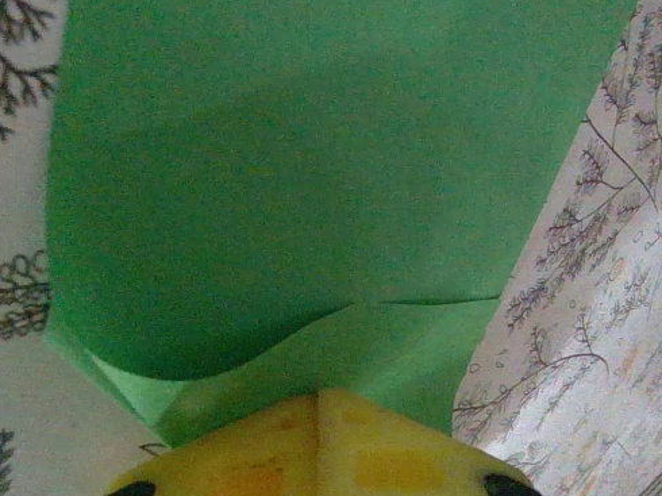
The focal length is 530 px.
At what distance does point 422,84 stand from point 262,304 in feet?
0.130

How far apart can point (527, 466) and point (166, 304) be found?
0.190 meters

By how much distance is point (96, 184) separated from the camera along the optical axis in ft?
0.172

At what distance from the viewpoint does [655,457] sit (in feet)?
1.541

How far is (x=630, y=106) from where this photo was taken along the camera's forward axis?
133 mm

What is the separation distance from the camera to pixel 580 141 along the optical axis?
0.403 feet

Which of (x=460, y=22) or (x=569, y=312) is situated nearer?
(x=460, y=22)

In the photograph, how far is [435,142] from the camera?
0.085 meters

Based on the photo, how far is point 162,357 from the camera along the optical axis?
0.220 ft

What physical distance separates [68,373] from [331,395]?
44 millimetres

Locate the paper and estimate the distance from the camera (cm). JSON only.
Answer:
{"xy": [318, 143], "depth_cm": 6.9}

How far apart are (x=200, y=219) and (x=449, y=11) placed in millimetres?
47

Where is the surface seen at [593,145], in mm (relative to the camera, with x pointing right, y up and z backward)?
(64, 25, -129)

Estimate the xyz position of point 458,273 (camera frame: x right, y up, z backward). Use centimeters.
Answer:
(2.5, -0.5, -10.6)

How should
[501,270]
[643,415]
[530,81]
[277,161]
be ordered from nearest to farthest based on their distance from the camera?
1. [277,161]
2. [530,81]
3. [501,270]
4. [643,415]

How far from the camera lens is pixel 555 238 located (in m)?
0.136

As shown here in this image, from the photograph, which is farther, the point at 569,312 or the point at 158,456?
the point at 569,312

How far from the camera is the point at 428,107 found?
0.263 feet
